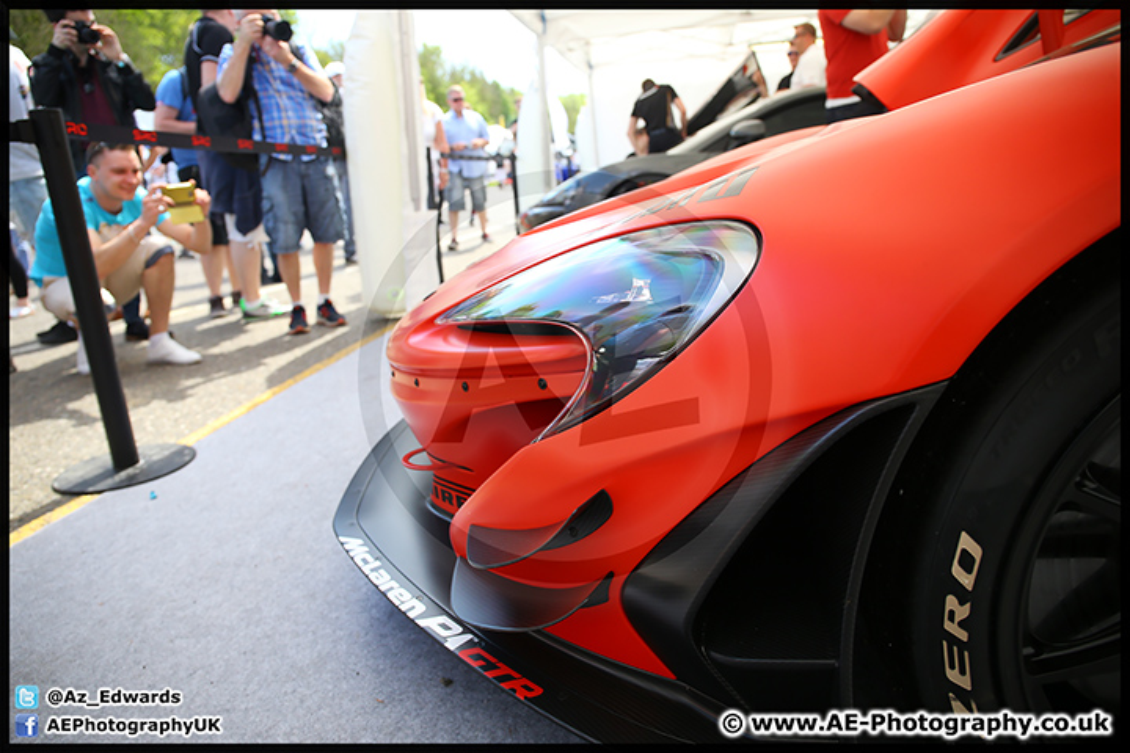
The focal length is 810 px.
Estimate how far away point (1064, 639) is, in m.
1.096
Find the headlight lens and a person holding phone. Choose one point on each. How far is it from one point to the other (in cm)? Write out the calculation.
Headlight lens: at (623, 300), depth ≈ 121.1 cm
Person holding phone: at (123, 247), depth ≈ 368.3 cm
Difference in the image plane ≈ 215.7 cm
Depth difference = 368.3 - 121.1 = 247.2 cm
Straight-line distance = sqrt(difference in the image plane^2 + depth difference^2) = sqrt(215.7^2 + 247.2^2) = 328.1 cm
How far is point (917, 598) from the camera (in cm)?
107.5
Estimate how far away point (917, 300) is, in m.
1.013
